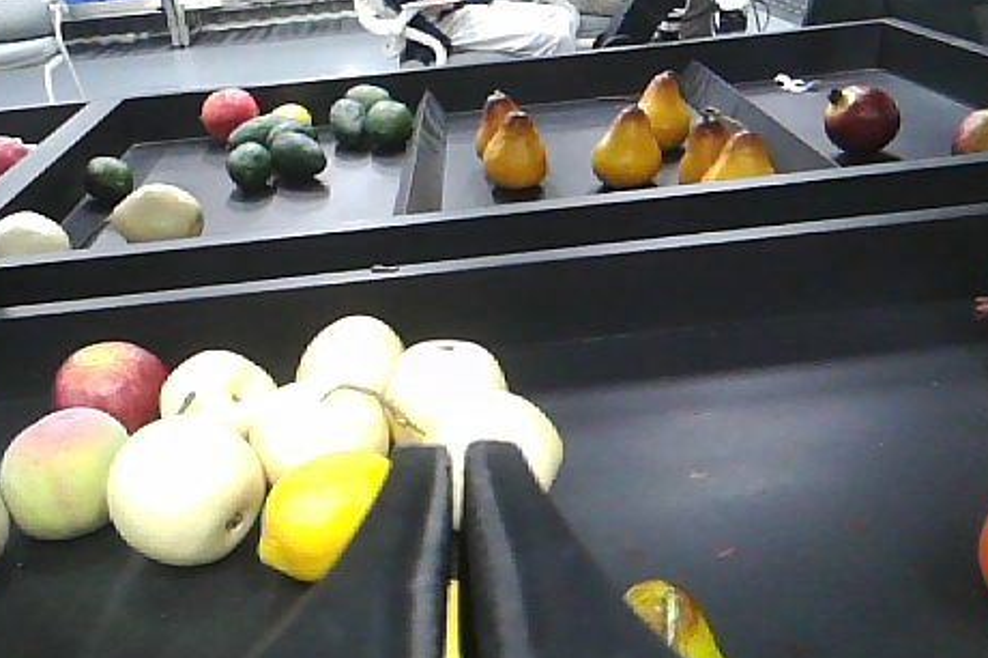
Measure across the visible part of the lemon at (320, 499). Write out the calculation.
Real size ≈ 7.0 cm
Edge pixels: (279, 569), (348, 453)
Size in pixels = √((348 − 279)² + (569 − 453)²) = 135 px
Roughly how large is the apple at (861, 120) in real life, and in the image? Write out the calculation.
Real size ≈ 7.6 cm
Edge pixels: (861, 84), (861, 153)
Size in pixels = 153 − 84 = 69 px
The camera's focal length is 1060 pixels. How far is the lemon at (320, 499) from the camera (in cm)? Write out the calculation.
Depth = focal length × real size ÷ size in pixels = 1060 × 7.0 ÷ 135 = 55.0 cm
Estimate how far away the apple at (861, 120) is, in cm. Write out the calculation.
Depth = focal length × real size ÷ size in pixels = 1060 × 7.6 ÷ 69 = 116.8 cm
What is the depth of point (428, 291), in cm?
81.9
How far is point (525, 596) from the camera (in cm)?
8.4
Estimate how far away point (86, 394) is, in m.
0.70
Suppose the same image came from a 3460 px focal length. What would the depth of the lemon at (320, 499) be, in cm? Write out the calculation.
Depth = focal length × real size ÷ size in pixels = 3460 × 7.0 ÷ 135 = 179.4 cm
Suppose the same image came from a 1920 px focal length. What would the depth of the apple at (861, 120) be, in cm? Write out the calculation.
Depth = focal length × real size ÷ size in pixels = 1920 × 7.6 ÷ 69 = 211.5 cm
